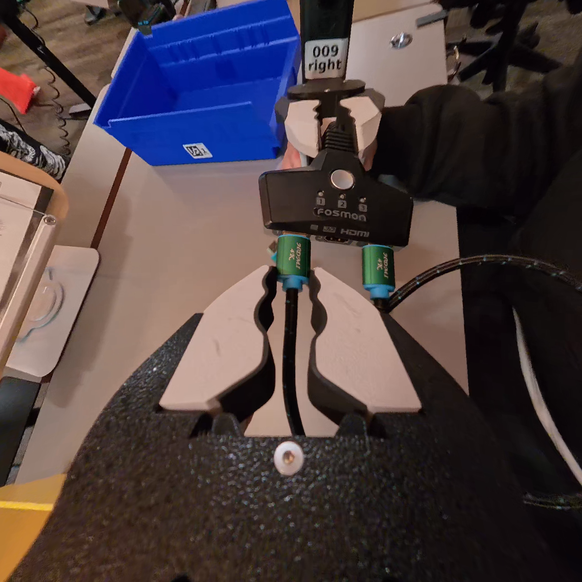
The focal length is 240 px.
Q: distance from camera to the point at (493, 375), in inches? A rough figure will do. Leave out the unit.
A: 11
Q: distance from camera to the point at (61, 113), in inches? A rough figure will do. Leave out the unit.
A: 82
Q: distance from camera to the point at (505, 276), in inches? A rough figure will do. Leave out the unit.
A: 12
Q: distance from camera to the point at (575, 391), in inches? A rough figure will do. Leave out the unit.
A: 8
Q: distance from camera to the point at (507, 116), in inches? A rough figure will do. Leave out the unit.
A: 10
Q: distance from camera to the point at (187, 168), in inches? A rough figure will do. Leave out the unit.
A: 18
